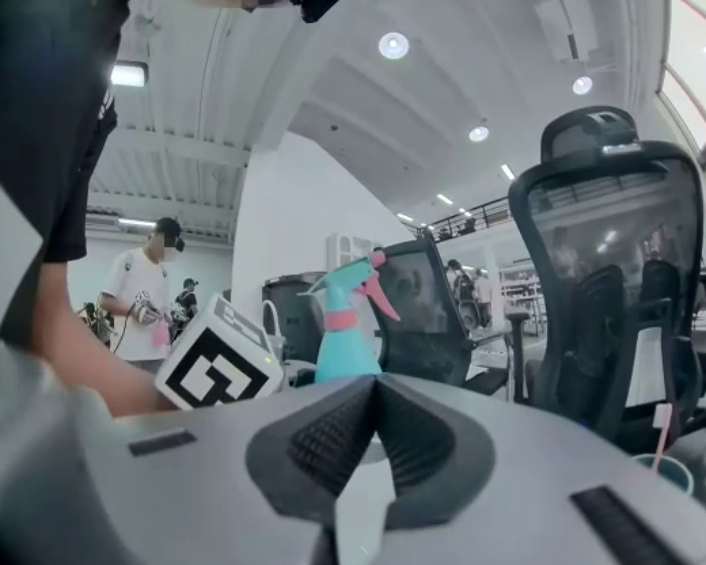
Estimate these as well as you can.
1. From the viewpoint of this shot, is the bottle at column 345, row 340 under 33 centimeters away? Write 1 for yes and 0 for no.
1
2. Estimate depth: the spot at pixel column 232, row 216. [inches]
I'd say 134.7 inches.
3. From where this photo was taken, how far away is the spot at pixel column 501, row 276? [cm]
Close to 437.7 centimeters.
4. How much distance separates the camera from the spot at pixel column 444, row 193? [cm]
The spot at pixel column 444, row 193 sits about 552.7 centimeters away.
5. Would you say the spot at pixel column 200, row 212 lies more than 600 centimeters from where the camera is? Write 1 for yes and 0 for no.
0
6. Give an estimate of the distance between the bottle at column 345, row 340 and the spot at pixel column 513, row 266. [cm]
My estimate is 563.6 centimeters.
